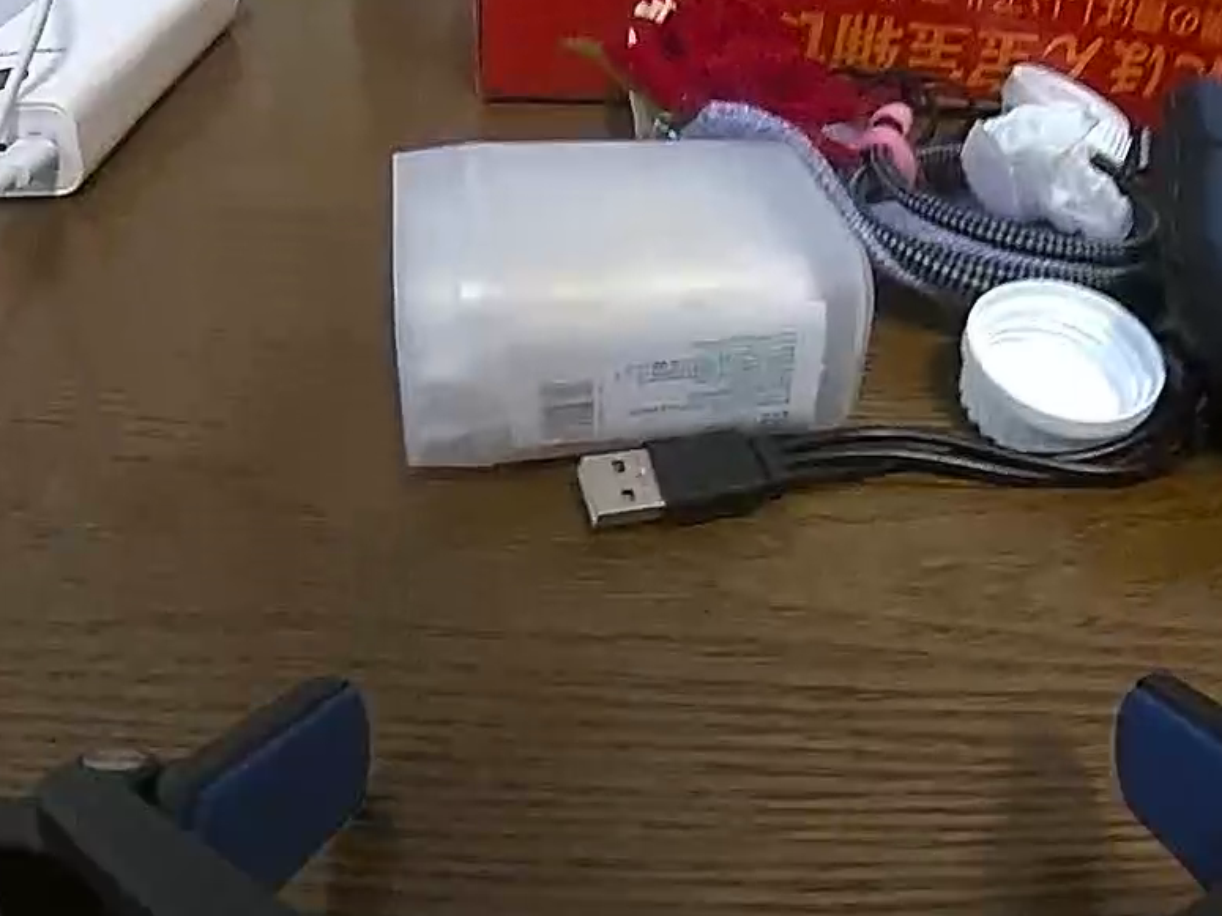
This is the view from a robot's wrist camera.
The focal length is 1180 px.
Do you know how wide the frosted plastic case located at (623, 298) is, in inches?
The frosted plastic case located at (623, 298): about 3.3 inches.

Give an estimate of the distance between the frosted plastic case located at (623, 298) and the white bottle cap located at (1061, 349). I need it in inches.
Roughly 3.5 inches.

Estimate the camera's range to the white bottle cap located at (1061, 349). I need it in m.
Depth: 0.226 metres.

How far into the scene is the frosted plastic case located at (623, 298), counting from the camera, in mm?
Close to 194 millimetres.

